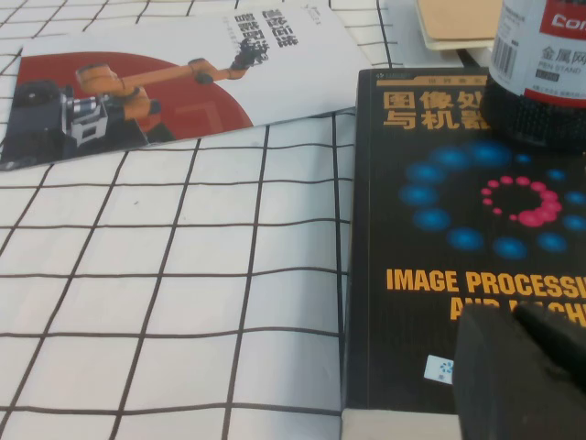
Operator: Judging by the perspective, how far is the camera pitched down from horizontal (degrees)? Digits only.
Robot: 42
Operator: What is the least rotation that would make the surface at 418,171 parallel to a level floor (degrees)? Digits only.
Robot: 2
